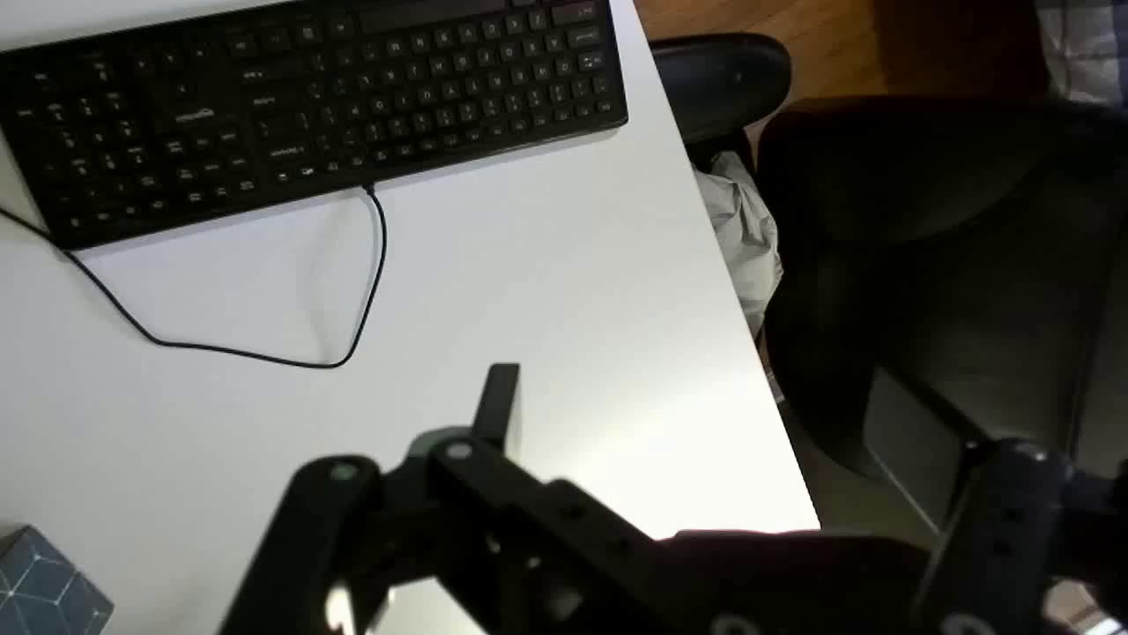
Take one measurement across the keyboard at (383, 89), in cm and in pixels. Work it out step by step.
Actual size ≈ 45.3 cm
Edges: (13, 155), (616, 48)
Size in the image = √((616 - 13)² + (155 - 48)²) = 612 px
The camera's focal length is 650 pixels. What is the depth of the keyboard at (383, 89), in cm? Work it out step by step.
Depth = focal length × actual size / size in the image = 650 × 45.3 / 612 = 48.1 cm
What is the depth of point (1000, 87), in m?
1.480
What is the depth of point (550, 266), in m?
0.602
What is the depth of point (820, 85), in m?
1.372
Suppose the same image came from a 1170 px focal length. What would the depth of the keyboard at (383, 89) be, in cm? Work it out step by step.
Depth = focal length × actual size / size in the image = 1170 × 45.3 / 612 = 86.6 cm
